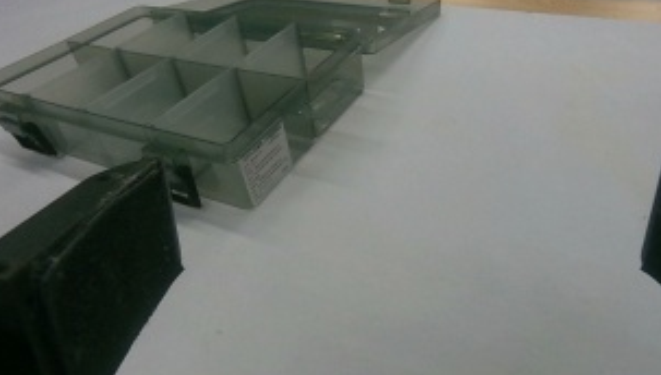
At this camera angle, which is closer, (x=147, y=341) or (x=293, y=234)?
(x=147, y=341)

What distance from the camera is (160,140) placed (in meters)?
0.230

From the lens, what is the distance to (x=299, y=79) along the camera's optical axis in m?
0.248

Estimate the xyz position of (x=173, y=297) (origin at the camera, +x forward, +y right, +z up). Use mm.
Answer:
(206, -65, -46)

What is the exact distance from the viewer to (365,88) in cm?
31.8

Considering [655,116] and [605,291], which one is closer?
[605,291]

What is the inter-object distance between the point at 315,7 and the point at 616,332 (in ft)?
1.149

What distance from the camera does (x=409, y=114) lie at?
285 millimetres

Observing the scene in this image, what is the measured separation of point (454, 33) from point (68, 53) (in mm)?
277

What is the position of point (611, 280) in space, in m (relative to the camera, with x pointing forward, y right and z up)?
(0.174, 0.109, -0.036)

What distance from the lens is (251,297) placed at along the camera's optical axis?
199 millimetres

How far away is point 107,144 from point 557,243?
22.8cm

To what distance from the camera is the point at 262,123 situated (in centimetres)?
22.5

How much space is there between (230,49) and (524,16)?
0.233 meters

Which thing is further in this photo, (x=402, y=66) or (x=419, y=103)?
(x=402, y=66)

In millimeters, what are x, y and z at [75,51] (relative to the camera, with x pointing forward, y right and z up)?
(337, -171, 92)

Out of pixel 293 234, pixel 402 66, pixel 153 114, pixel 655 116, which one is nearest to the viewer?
pixel 293 234

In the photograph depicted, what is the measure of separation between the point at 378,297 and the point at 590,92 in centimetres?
19.1

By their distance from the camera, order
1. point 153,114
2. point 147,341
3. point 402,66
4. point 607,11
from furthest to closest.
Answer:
point 607,11, point 402,66, point 153,114, point 147,341

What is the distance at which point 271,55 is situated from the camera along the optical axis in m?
0.295

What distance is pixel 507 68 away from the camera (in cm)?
31.0

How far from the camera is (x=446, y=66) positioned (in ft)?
1.064

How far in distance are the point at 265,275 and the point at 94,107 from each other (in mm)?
134
